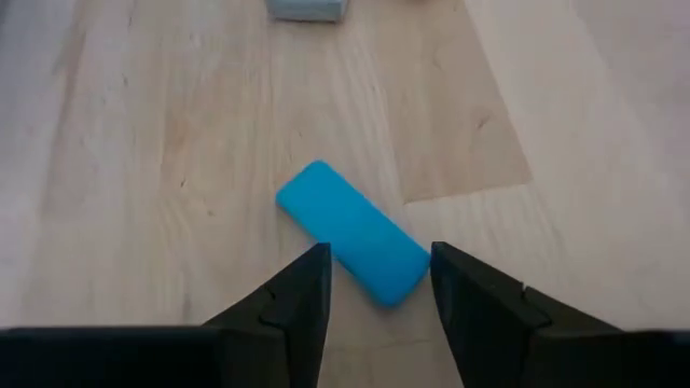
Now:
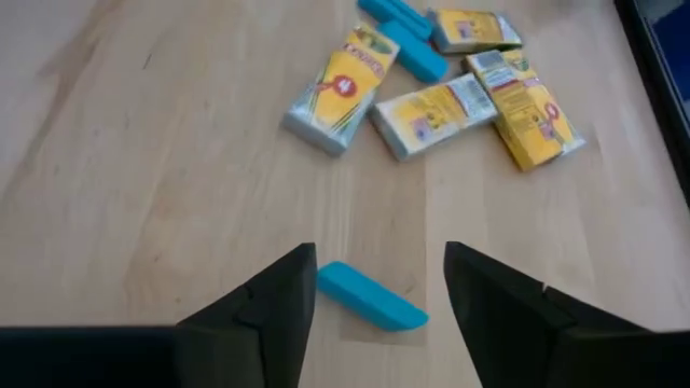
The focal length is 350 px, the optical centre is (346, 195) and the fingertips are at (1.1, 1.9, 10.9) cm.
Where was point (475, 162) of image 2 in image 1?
out of view
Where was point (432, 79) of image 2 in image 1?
out of view
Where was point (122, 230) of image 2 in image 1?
[145, 170]
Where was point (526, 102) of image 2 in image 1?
out of view
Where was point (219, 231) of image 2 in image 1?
[234, 140]
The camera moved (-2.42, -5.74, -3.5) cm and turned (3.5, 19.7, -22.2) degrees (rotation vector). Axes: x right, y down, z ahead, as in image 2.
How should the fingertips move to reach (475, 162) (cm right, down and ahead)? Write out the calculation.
Match in image 1: out of view, so can't triangulate
Depth by eye ≈ 25.0 cm
Right of the camera = (x − centre x) × depth ÷ focal length = (475 − 346) × 25.0 ÷ 350 = 9.2 cm
Down from the camera = (y − centre y) × depth ÷ focal length = (162 − 195) × 25.0 ÷ 350 = -2.4 cm
Offset = (right, down, depth) − fingertips = (9.2, -2.4, 25.0) − (1.1, 1.9, 10.9) = (8.1, -4.3, 14.1) cm
Between the fingers? no
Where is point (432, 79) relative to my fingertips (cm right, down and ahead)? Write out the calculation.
Match in image 1: out of view, so can't triangulate
Depth by eye ≈ 25.5 cm
Right of the camera = (x − centre x) × depth ÷ focal length = (432 − 346) × 25.5 ÷ 350 = 6.3 cm
Down from the camera = (y − centre y) × depth ÷ focal length = (79 − 195) × 25.5 ÷ 350 = -8.5 cm
Offset = (right, down, depth) − fingertips = (6.3, -8.5, 25.5) − (1.1, 1.9, 10.9) = (5.2, -10.4, 14.6) cm
Between the fingers? no
